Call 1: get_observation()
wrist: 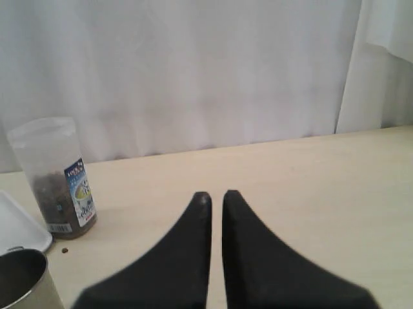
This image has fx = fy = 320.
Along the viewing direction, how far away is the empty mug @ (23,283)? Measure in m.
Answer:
0.343
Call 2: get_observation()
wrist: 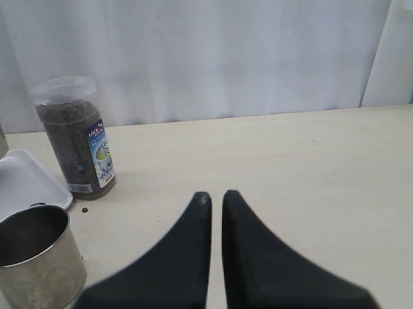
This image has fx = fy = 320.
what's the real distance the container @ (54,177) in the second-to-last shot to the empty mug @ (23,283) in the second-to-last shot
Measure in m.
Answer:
0.137
